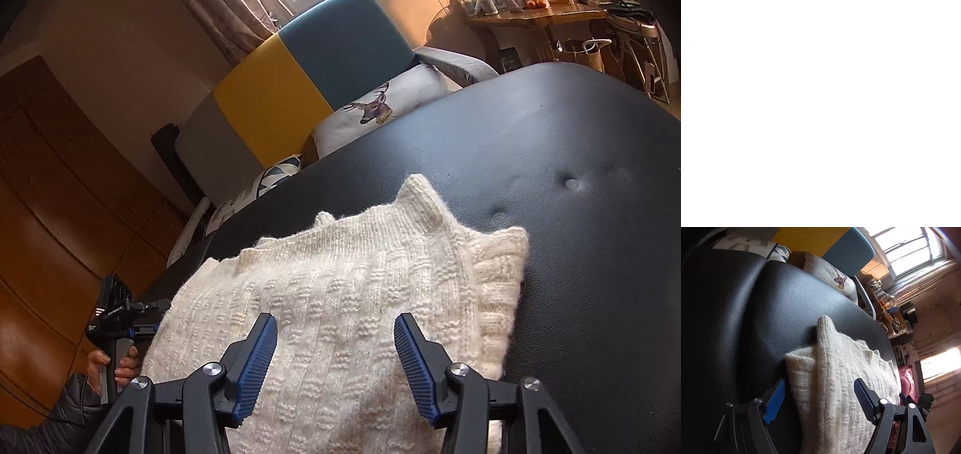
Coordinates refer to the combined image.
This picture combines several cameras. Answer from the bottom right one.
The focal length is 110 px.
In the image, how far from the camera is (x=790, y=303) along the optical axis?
0.182 m

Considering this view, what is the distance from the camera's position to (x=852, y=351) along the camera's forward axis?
0.200 meters

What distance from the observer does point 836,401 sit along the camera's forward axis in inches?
4.43

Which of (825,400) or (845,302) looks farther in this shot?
(845,302)

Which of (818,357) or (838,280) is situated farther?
(838,280)

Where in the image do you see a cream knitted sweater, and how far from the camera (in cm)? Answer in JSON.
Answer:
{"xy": [838, 375], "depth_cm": 13.0}

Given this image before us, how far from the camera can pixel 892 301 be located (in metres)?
1.199

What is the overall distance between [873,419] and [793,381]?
0.306ft

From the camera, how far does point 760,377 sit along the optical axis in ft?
0.374

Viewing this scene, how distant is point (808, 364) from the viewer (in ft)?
0.415

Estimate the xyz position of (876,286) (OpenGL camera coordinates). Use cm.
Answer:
(68.7, 76.9, -103.5)

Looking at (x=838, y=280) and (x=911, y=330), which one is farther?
(x=911, y=330)

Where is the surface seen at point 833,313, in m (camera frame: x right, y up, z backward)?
(0.031, 0.092, -0.266)

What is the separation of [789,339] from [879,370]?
0.242 metres

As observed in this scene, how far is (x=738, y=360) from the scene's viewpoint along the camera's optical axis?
100 mm

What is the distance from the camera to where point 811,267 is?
0.502 m

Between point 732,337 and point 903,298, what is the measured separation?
1906 mm

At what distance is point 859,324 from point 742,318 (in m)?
0.359
